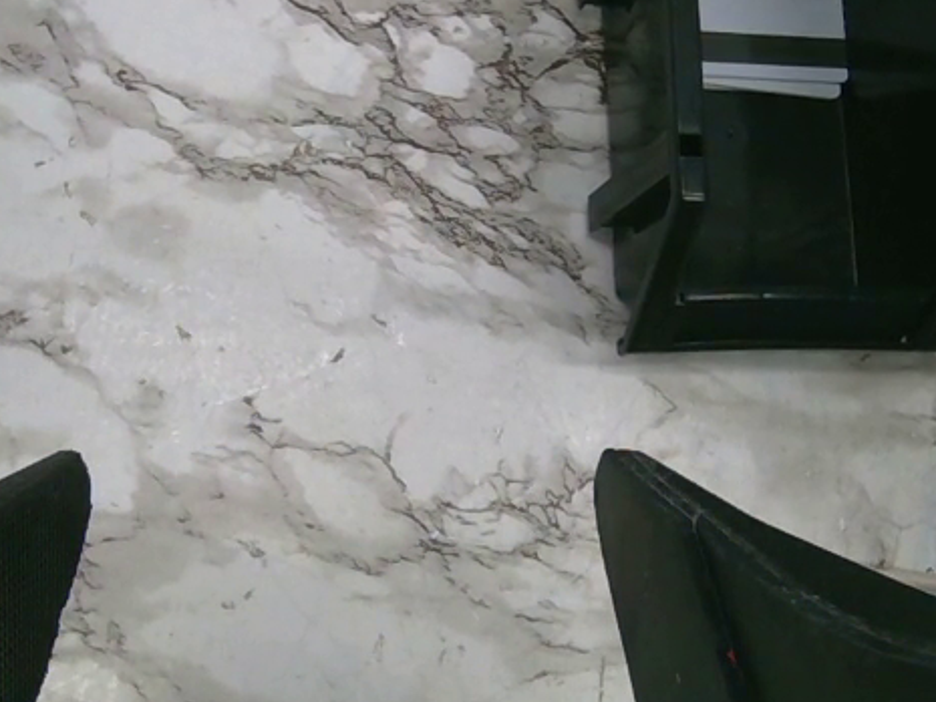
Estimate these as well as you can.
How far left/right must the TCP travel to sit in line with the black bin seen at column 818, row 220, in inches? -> From here, 7.1 in to the right.
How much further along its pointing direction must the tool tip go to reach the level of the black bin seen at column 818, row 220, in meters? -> 0.178 m forward.
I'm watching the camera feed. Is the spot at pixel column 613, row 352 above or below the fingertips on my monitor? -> In the picture, the spot at pixel column 613, row 352 is above the fingertips.
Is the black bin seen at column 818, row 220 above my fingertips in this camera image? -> Yes.
